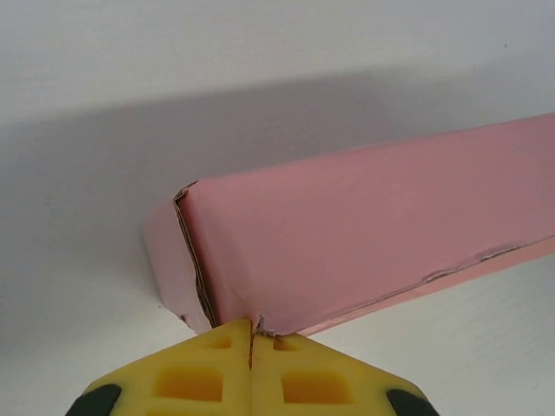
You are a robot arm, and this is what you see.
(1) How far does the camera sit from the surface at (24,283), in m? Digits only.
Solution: 0.166
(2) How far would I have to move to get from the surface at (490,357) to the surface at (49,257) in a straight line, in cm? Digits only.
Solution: 23.6
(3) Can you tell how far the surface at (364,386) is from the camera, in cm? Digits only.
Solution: 6.6
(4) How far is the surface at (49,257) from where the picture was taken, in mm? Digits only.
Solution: 171
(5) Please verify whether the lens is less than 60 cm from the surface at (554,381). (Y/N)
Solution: Y
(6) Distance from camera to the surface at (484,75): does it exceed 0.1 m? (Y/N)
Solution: Y
